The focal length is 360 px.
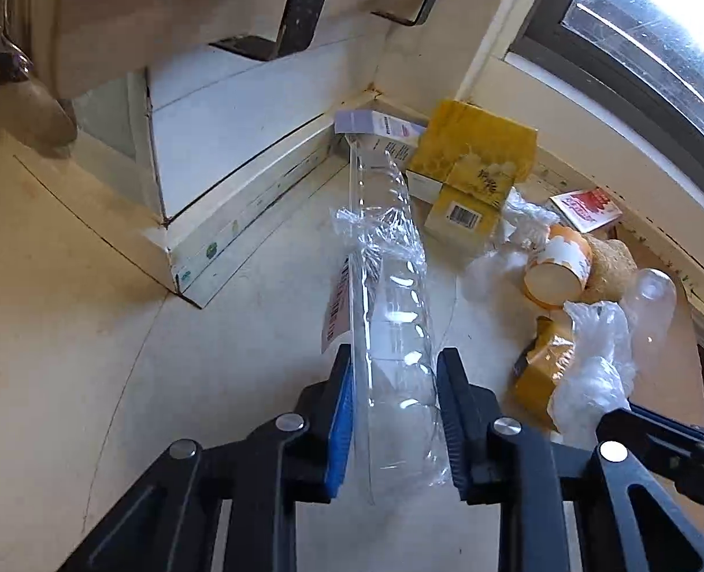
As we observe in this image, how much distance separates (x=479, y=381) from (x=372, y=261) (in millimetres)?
127

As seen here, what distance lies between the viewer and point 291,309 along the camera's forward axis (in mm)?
216

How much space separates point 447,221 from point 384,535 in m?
0.222

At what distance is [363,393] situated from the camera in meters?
0.110

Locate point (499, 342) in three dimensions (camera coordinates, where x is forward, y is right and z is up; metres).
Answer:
(0.236, 0.103, -0.041)

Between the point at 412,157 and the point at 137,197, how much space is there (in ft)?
0.736

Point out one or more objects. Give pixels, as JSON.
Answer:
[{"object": "clear plastic clamshell container", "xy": [389, 293]}]

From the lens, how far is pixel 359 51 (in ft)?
0.866

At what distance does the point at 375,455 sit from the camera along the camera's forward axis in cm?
10.4

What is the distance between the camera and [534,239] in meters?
0.243

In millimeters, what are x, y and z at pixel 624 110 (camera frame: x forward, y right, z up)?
(368, 401, 263)

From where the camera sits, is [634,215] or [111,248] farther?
[634,215]

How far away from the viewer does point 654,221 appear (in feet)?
1.165

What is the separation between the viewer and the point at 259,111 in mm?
200

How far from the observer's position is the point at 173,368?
17.7 cm

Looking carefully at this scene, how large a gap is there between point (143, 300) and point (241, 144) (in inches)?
4.51

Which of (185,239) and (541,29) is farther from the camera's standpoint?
(541,29)

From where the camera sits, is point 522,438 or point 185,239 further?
point 185,239
